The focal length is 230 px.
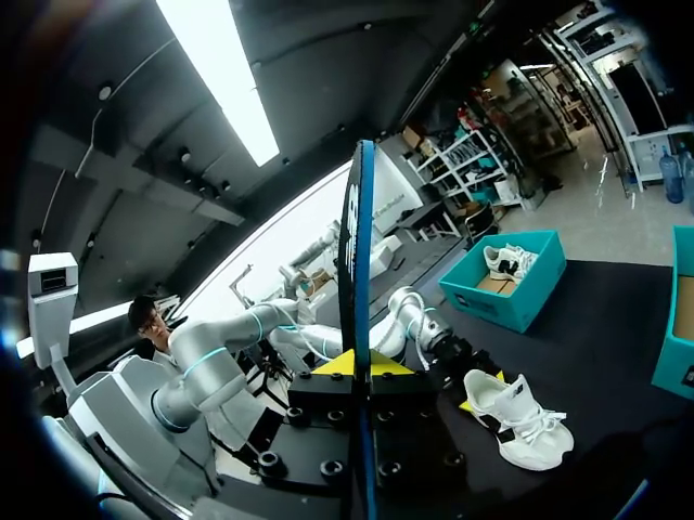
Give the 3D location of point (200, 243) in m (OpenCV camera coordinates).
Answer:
(-3.872, -0.551, 4.345)

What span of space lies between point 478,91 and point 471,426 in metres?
3.697

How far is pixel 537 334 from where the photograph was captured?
44.8cm

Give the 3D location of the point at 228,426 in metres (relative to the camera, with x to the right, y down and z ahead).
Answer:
(-0.714, 0.840, 0.814)

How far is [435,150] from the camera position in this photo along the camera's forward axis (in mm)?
3786

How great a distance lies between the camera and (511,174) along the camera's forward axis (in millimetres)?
2607

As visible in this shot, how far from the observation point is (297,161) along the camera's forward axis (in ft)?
15.208

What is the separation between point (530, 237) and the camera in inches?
23.98

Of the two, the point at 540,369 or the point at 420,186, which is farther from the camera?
the point at 420,186

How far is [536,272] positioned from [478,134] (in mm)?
3078

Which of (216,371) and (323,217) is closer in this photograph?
(216,371)

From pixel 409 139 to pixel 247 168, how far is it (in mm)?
3484

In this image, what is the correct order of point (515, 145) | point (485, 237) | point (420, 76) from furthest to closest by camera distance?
point (420, 76), point (515, 145), point (485, 237)

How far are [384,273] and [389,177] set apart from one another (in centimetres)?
367.8

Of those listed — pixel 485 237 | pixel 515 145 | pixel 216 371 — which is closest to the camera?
pixel 216 371

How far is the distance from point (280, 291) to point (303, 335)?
126.3 centimetres

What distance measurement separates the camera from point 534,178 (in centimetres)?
243.1

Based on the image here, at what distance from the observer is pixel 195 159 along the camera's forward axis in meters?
2.188

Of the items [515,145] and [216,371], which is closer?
[216,371]

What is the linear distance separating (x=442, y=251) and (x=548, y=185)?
2776 mm

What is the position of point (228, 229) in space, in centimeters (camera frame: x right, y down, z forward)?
(-309.4, -85.2, 448.0)

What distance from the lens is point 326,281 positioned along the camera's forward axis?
4.732 metres

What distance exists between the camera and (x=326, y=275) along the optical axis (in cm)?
472.7
